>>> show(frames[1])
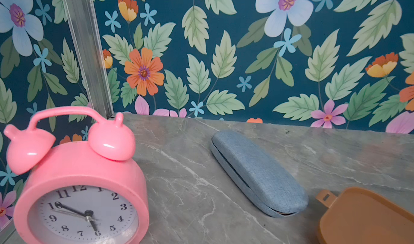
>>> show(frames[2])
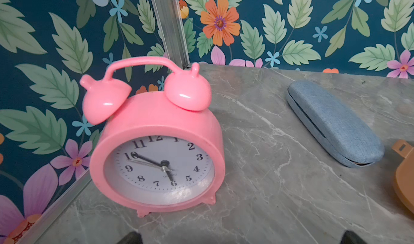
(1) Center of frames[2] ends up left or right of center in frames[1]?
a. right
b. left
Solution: b.
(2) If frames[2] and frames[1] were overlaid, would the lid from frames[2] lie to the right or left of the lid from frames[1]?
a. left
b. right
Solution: b.
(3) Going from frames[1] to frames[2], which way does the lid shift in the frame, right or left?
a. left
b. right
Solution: b.
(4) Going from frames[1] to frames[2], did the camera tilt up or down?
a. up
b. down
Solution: b.
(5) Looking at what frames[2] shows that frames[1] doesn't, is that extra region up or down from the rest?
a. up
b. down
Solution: b.
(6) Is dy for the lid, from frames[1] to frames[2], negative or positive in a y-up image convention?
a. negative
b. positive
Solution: b.
